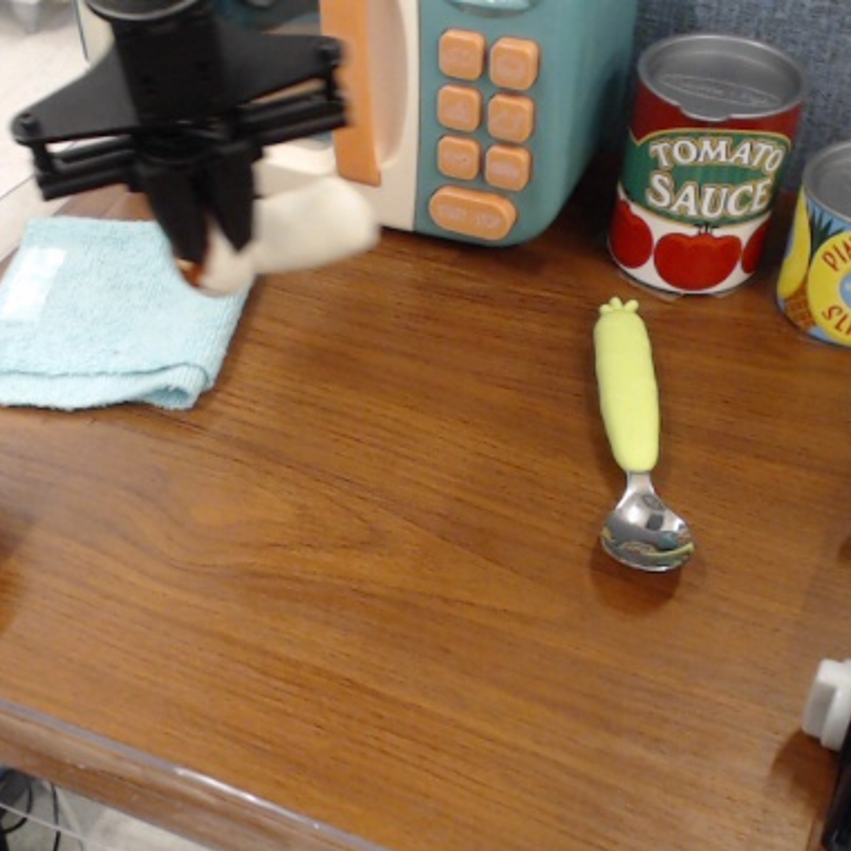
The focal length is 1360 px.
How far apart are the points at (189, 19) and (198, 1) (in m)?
0.005
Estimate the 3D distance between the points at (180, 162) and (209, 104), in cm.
3.1
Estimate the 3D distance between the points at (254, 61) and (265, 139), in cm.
2.6
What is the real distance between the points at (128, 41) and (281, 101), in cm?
6.5
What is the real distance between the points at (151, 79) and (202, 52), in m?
0.02
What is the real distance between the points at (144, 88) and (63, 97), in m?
0.03
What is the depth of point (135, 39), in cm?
37.7
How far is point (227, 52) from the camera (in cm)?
41.6
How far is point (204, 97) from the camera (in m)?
0.40
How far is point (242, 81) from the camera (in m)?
0.41
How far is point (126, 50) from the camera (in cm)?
37.9
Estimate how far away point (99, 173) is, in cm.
42.6
